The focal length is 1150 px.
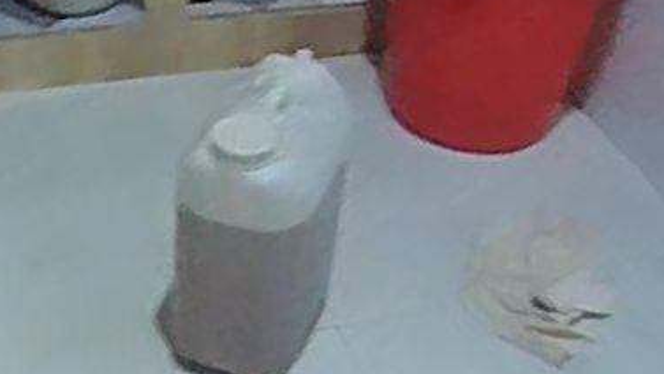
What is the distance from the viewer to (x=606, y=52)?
2607mm

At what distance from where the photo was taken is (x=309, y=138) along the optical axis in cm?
177.8

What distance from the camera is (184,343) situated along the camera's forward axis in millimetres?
1853

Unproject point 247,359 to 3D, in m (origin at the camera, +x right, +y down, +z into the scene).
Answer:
(-0.135, 0.275, 1.830)

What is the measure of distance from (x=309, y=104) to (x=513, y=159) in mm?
506

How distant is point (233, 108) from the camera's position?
65.47 inches

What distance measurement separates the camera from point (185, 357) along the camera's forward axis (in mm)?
1863

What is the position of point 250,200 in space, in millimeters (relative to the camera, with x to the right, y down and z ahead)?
(-117, 19, 1664)

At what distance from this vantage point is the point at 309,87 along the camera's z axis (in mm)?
1759

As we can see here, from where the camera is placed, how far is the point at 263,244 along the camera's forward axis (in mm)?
1716

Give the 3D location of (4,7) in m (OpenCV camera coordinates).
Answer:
(-0.678, -0.370, 2.364)

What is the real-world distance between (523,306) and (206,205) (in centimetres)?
60.5

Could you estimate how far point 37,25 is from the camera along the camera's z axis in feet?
7.774

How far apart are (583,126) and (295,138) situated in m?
0.735

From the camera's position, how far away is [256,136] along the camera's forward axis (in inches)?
63.56

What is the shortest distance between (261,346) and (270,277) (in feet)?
0.430

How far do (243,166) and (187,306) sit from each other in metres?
0.321
